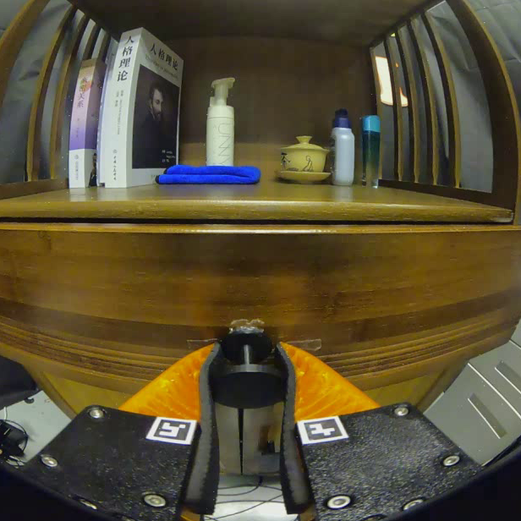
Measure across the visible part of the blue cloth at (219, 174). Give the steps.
Physical span ≈ 14.0 cm
Edge pixels: (161, 174), (260, 174)
Apparent span = 260 - 161 = 99 px
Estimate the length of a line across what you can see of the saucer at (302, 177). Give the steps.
Physical span ≈ 7.6 cm
Edge pixels: (277, 175), (326, 177)
Apparent span = √((326 - 277)² + (177 - 175)²) = 49 px
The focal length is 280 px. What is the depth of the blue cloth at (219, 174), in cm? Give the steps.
Distance = focal length × physical span / apparent span = 280 × 14.0 / 99 = 39.6 cm
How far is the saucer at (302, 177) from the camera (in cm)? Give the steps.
Distance = focal length × physical span / apparent span = 280 × 7.6 / 49 = 43.4 cm
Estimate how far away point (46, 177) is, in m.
0.305
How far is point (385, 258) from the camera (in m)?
0.155
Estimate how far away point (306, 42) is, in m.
0.439
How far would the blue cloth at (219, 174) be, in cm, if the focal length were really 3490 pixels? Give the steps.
Distance = focal length × physical span / apparent span = 3490 × 14.0 / 99 = 493.5 cm
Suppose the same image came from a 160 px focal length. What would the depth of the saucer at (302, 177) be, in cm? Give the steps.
Distance = focal length × physical span / apparent span = 160 × 7.6 / 49 = 24.8 cm
